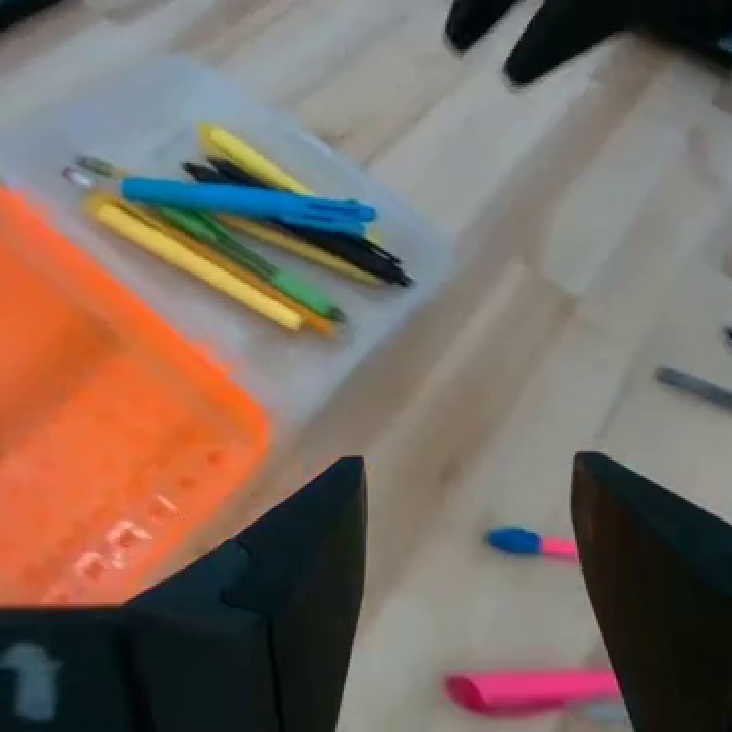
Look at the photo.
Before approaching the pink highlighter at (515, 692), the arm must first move 1.2 inches right and 6.4 inches down.
